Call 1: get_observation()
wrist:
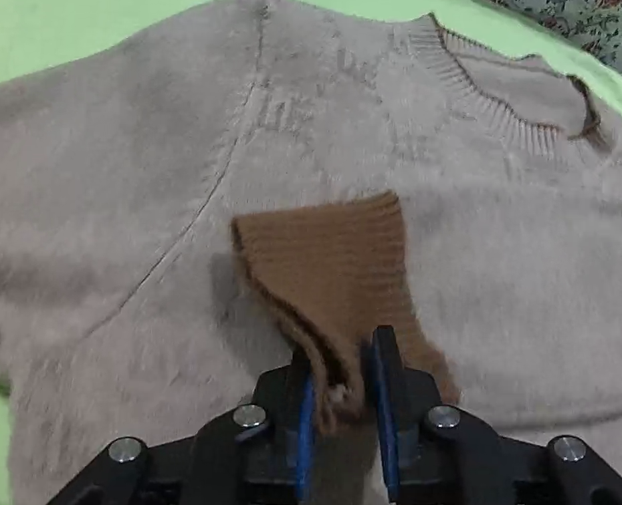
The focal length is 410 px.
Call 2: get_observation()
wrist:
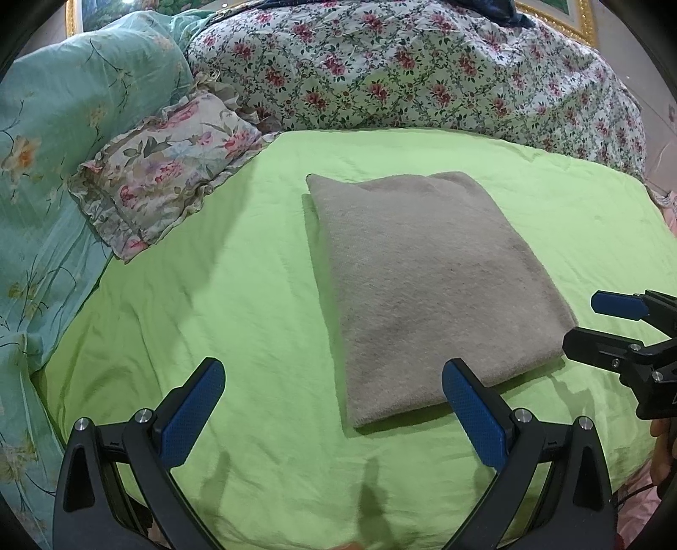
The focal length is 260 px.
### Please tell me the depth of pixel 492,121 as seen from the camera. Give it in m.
Maybe 0.463 meters.

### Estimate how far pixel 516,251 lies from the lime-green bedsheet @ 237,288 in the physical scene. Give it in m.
About 0.324 meters, straight-line.

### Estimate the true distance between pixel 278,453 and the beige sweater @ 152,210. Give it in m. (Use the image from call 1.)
About 0.108 meters, straight-line.

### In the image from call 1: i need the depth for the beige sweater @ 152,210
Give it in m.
Maybe 0.149 meters.

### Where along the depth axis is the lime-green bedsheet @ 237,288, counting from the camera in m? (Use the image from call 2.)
0.303 meters or so.

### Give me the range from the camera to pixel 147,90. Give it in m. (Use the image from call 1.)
Roughly 0.176 meters from the viewpoint.

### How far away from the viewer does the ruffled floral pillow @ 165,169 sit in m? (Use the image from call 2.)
Estimated at 0.378 meters.

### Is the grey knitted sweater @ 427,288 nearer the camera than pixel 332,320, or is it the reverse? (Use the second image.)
Should be the grey knitted sweater @ 427,288.

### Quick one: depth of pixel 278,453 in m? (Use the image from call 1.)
I'd estimate 0.073 meters.

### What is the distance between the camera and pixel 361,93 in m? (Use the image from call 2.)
Close to 0.459 meters.

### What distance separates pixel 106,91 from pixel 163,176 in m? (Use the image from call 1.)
I get 0.068 meters.

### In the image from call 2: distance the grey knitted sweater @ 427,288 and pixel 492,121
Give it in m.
Around 0.568 meters, point to point.

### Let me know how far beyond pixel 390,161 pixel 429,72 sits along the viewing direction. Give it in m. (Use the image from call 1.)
0.044 meters more distance.

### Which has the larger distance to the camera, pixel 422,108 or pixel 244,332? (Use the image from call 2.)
Pixel 422,108 is deeper.

